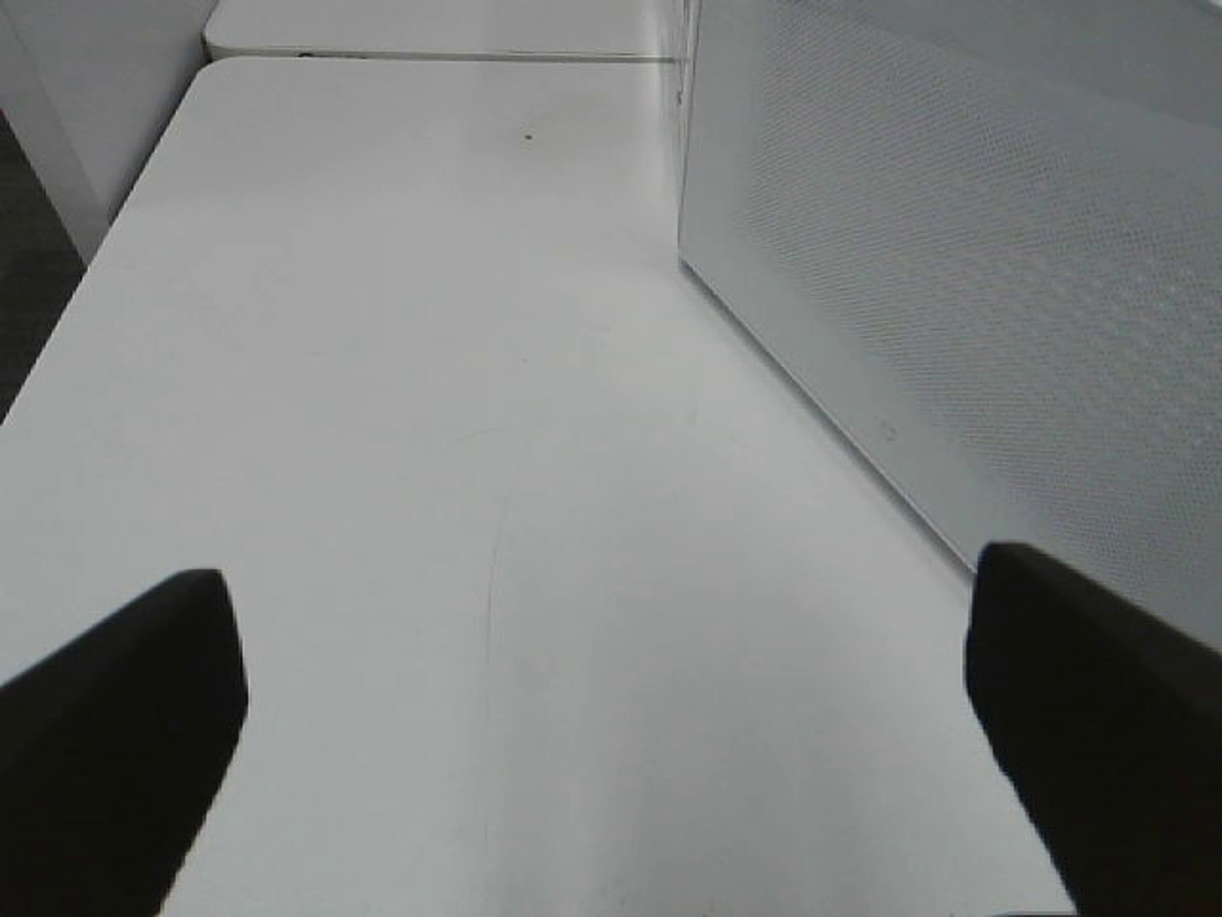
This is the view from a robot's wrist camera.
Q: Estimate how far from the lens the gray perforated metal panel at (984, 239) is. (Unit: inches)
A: 13.2 inches
